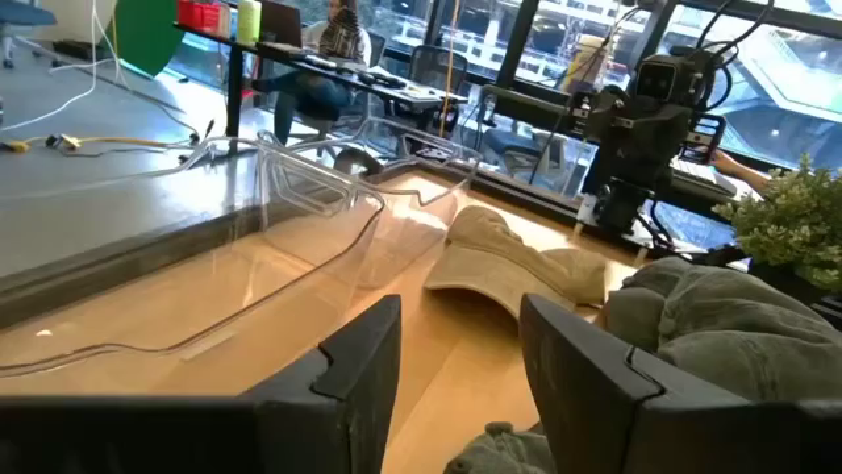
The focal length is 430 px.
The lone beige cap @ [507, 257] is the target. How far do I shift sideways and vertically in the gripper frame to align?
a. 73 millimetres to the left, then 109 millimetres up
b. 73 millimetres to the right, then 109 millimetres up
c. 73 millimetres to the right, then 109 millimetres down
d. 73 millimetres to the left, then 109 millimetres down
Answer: c
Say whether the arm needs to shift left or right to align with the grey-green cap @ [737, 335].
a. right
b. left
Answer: a
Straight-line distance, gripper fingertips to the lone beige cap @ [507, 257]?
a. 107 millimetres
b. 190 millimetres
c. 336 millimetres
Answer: c
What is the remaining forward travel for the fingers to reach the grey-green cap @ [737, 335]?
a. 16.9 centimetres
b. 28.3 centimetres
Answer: a
